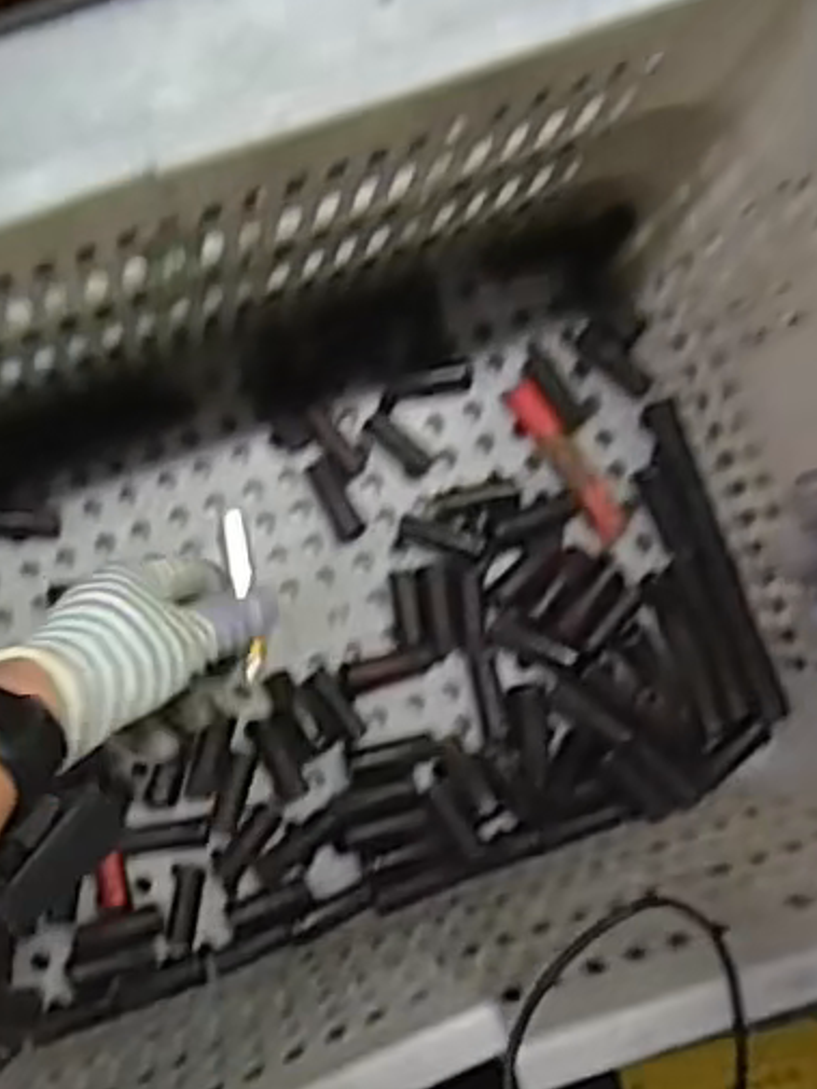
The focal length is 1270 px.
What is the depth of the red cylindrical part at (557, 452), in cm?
69.3
